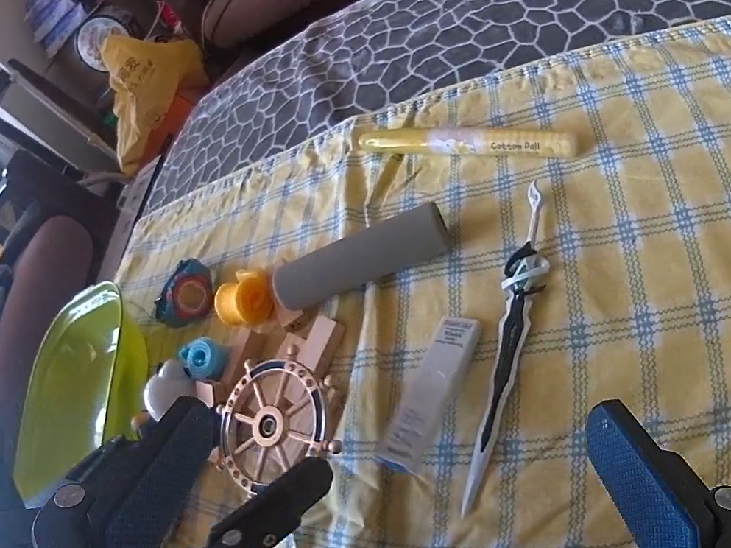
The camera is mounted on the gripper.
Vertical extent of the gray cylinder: 1.2 inches
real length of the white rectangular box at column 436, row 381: 3.0 inches
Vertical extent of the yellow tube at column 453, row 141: 0.6 inches
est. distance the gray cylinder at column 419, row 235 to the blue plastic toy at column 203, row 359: 6.0 inches
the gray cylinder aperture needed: 1.0 inches
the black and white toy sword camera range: 8.1 inches
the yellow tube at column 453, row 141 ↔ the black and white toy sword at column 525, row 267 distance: 3.7 inches
